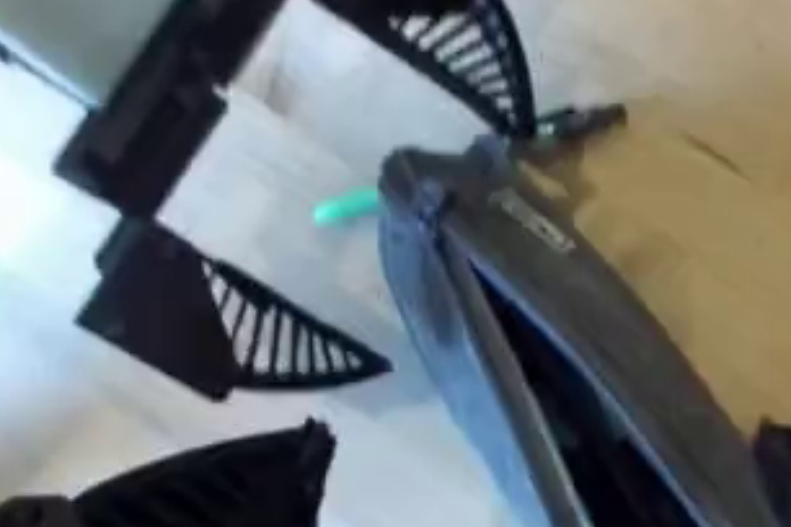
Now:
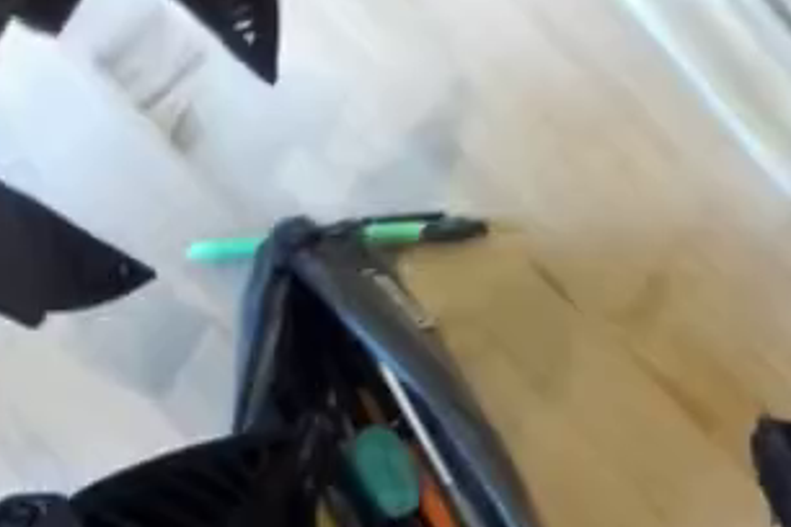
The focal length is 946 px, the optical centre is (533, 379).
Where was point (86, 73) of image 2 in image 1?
hidden
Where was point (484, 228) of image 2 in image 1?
[621, 111]
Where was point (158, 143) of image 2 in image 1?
[262, 113]
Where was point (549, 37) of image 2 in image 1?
out of view
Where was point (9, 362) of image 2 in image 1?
hidden
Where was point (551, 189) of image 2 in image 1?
[689, 44]
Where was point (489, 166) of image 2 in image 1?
[612, 36]
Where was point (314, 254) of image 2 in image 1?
[438, 194]
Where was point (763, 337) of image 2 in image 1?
out of view
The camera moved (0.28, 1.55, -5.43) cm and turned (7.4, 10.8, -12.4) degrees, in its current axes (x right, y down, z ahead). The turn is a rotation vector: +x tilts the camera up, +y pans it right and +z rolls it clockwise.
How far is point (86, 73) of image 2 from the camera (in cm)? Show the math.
In image 1: hidden, so can't triangulate
Estimated depth ≈ 50.2 cm
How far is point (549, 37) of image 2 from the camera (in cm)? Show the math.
In image 1: out of view, so can't triangulate
Estimated depth ≈ 52.0 cm
